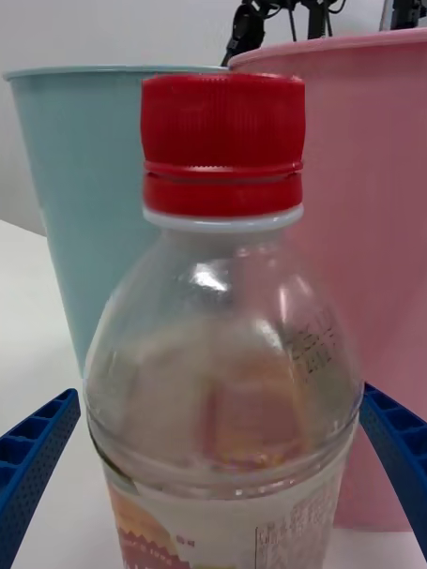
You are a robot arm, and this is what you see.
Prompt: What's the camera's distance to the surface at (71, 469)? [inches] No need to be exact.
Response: 9 in

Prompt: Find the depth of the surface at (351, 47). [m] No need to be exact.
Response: 0.10 m

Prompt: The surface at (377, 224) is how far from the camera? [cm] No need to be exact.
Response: 12 cm

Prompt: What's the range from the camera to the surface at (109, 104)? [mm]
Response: 180 mm

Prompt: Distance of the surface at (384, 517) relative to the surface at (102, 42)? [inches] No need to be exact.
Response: 65 in

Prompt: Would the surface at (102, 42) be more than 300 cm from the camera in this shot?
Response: No

